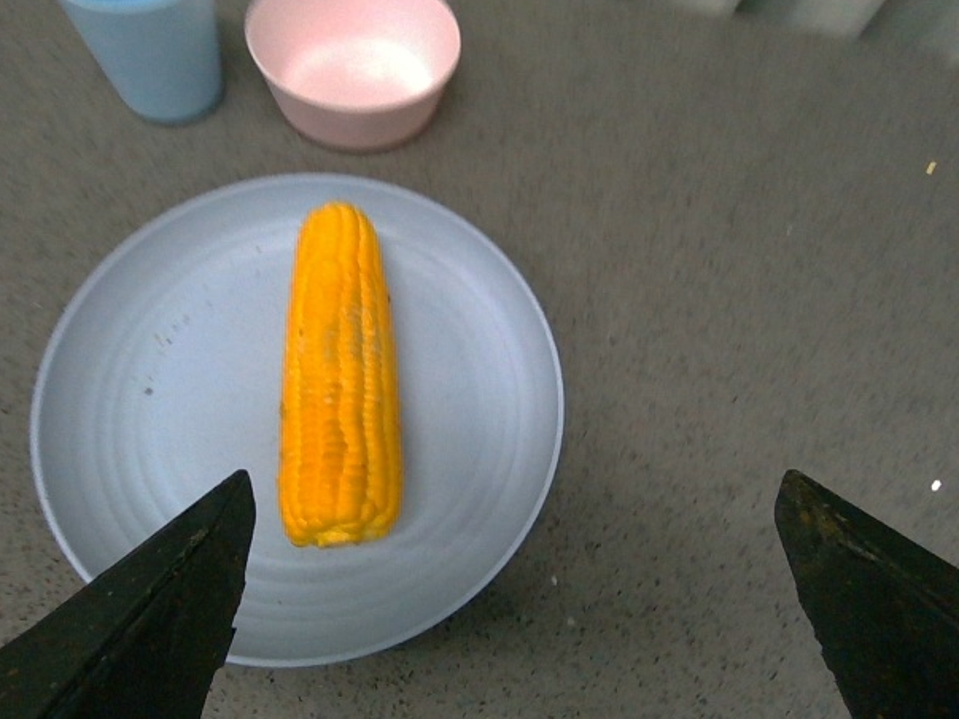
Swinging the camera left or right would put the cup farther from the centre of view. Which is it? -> right
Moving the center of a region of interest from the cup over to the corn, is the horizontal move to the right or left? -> right
